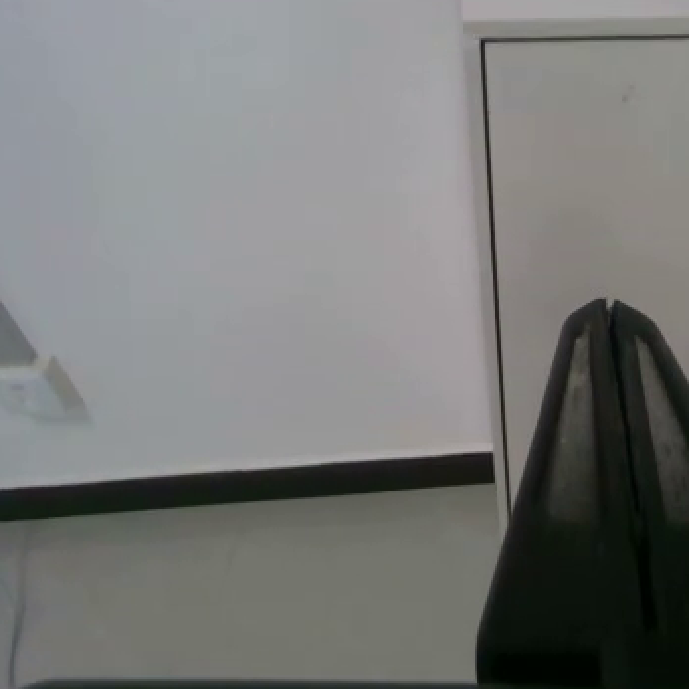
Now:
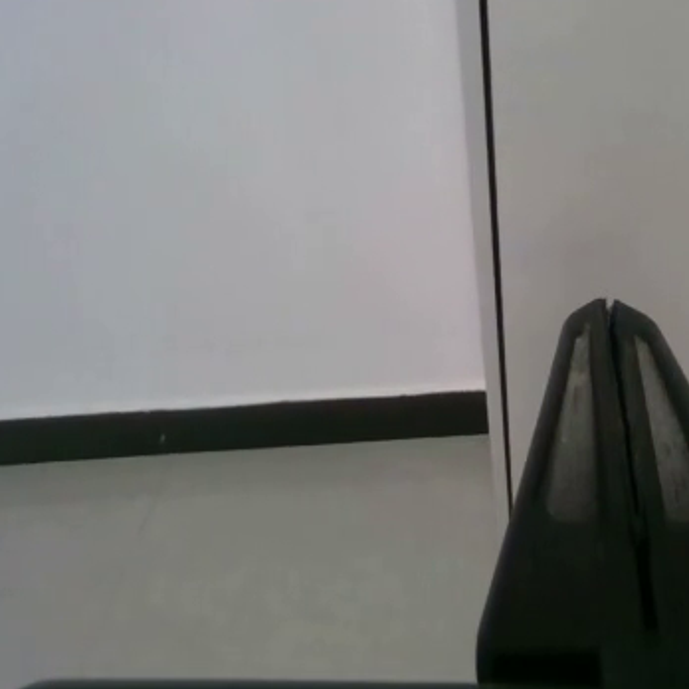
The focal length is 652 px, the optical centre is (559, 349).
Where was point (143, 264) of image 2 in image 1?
[240, 371]
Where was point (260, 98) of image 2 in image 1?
[336, 266]
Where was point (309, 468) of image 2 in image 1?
[355, 512]
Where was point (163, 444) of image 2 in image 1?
[241, 495]
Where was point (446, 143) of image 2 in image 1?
[466, 291]
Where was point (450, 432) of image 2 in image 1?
[464, 482]
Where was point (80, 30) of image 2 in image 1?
[215, 230]
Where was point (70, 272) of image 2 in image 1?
[186, 378]
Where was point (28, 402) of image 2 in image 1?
[141, 467]
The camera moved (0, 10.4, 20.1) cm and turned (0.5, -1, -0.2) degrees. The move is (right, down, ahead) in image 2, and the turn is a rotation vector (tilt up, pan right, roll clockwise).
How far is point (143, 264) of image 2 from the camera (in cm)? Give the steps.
Same point in image 1: (240, 371)
Lens distortion: small
With the camera's turn undone = (240, 371) rotated by (-0.5, 1, 0.2) degrees = (254, 375)
Parallax in x = 254 - 143 = 111 px
Pixels from centre = 254 - 559 = -305 px
Depth = (focal length * move right - pixels from centre * move ahead) / parallax = (652 * 0 - (-305) * 20.1) / 111 = (0 - (-6130.5)) / 111 = 6130.5 / 111 = 55.2 cm
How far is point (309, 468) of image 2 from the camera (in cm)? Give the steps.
Same point in image 1: (355, 512)
Lens distortion: small
With the camera's turn undone = (355, 512) rotated by (-0.5, 1, 0.2) degrees = (366, 516)
Parallax in x = 366 - 309 = 57 px
Pixels from centre = 366 - 559 = -193 px
Depth = (focal length * move right - pixels from centre * move ahead) / parallax = (652 * 0 - (-193) * 20.1) / 57 = (0 - (-3879.3)) / 57 = 3879.3 / 57 = 68.1 cm
